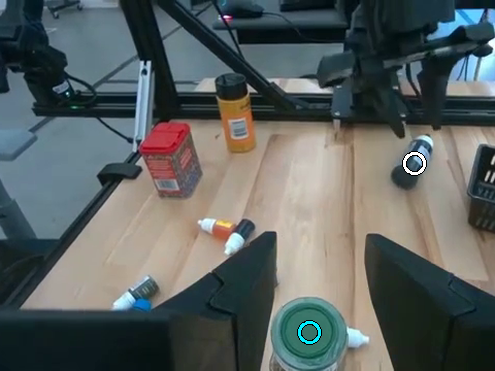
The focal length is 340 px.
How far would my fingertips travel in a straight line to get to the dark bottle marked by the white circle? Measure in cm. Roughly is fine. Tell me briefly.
It measures 37 centimetres.
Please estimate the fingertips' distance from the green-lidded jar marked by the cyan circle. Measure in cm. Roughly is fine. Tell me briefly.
Around 11 centimetres, I'd say.
